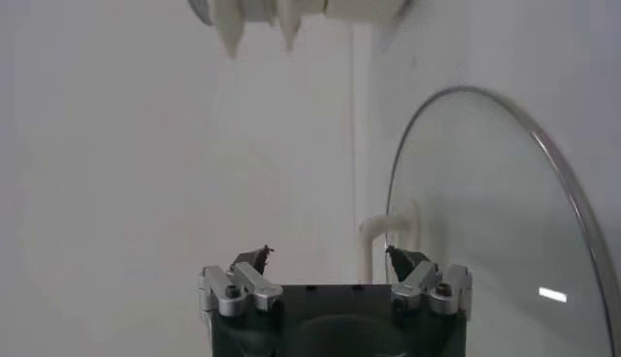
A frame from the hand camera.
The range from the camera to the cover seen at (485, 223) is 21 cm.
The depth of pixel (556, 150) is 15 cm.
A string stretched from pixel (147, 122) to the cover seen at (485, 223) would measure 57 cm.
